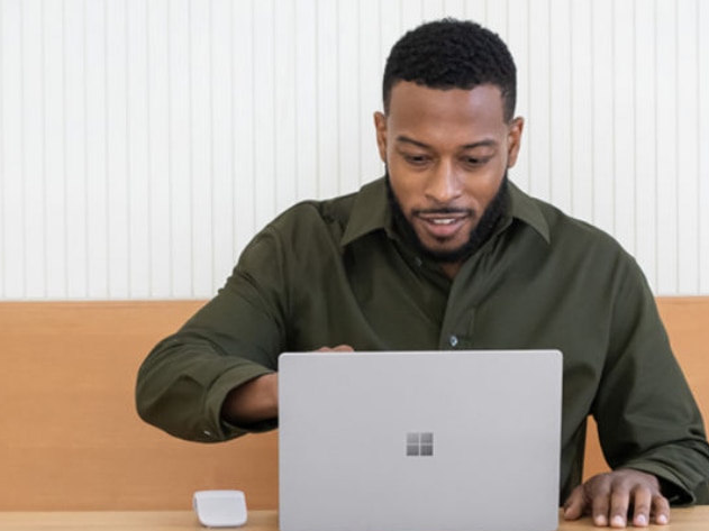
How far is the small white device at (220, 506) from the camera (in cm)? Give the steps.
Edge pixels: (193, 509), (247, 509)
True size ≈ 6.1 cm
Size in pixels = 247 - 193 = 54 px
Focal length ≈ 2540 px
Distance from the camera = focal length * true size / size in pixels = 2540 * 6.1 / 54 = 286.9 cm
